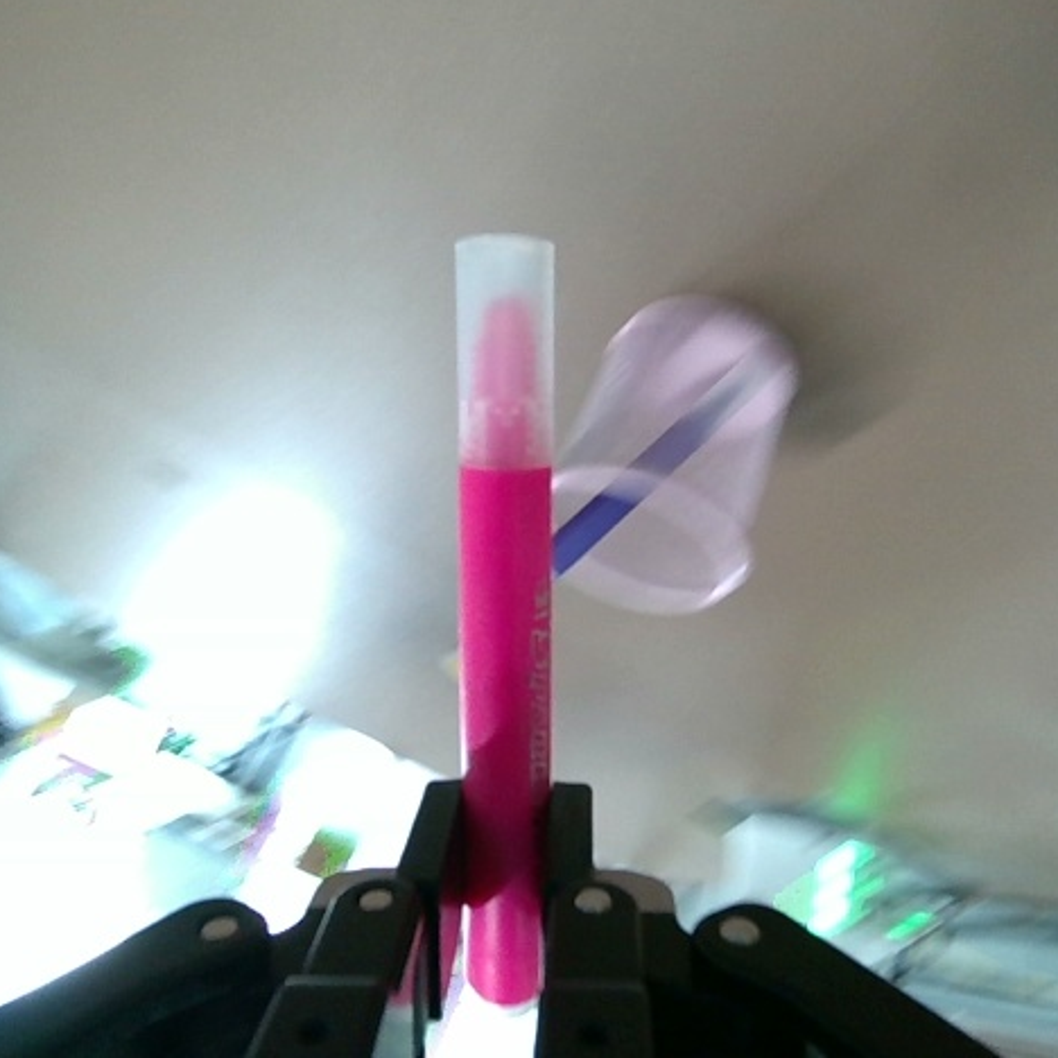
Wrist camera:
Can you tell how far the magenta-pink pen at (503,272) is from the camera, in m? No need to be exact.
0.13 meters

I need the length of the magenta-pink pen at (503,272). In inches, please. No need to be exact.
5 inches

